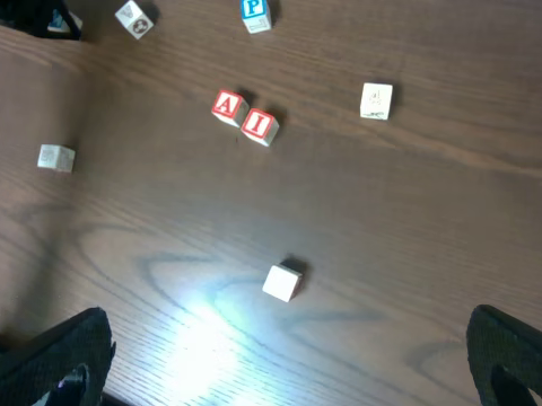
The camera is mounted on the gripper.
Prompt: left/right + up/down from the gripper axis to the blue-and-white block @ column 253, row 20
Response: 3.9 cm left; 8.7 cm up

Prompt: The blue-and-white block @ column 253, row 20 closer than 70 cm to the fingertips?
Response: yes

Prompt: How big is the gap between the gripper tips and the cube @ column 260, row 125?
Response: 34.4 cm

